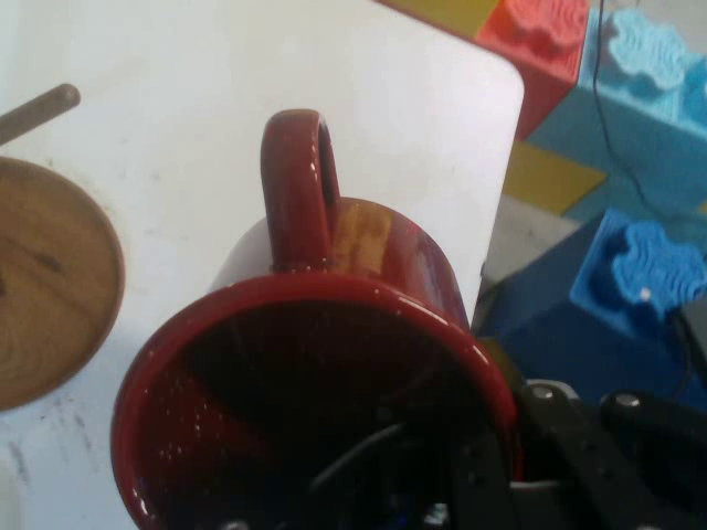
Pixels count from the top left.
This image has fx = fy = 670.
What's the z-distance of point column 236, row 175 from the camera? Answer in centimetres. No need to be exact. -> 44 cm.
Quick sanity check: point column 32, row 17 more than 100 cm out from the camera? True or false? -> False.
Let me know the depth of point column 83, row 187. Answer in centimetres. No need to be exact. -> 41 cm.
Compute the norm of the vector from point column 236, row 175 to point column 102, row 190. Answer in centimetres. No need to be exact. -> 8 cm.
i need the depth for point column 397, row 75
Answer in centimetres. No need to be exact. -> 51 cm.
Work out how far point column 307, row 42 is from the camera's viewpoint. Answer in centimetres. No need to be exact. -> 50 cm.
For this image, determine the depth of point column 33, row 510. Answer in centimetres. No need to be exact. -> 35 cm.
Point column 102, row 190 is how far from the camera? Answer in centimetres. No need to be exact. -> 42 cm.
